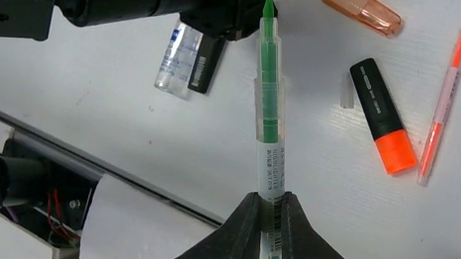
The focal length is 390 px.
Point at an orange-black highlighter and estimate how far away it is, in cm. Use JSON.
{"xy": [391, 138], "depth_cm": 32.9}
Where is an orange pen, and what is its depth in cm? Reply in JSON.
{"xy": [441, 112], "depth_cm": 32.5}
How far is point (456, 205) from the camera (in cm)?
31.9
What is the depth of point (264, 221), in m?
0.13
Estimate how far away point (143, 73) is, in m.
0.47
